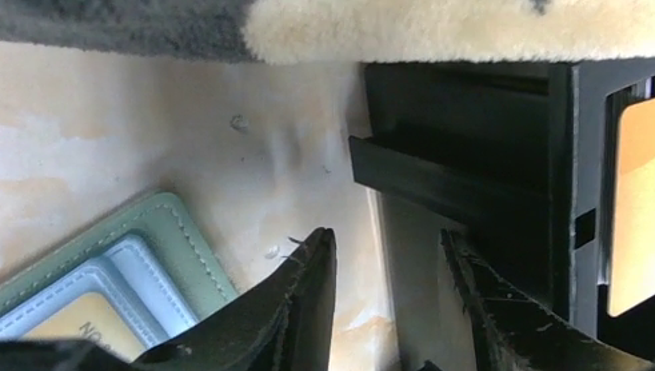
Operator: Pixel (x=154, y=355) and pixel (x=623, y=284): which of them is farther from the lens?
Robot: Looks like pixel (x=623, y=284).
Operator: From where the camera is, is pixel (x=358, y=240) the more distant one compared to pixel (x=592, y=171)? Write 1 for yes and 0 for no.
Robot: 1
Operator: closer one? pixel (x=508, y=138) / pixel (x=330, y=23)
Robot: Pixel (x=330, y=23), it seems.
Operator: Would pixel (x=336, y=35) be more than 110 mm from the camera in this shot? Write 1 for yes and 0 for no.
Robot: 0
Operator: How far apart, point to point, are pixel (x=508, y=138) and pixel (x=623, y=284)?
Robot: About 52 mm.
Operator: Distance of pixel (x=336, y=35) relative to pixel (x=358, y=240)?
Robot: approx 106 mm
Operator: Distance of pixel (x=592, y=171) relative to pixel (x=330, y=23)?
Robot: Around 60 mm.
